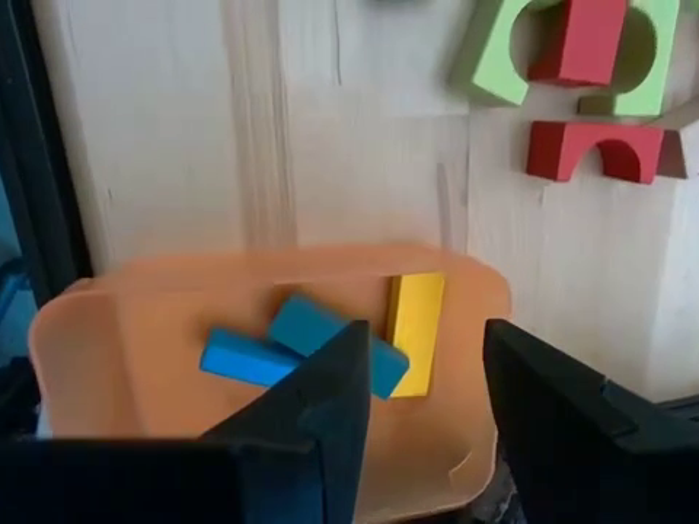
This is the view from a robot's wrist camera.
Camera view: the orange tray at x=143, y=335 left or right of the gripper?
left
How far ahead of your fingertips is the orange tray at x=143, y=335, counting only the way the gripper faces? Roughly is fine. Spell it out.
eleven centimetres
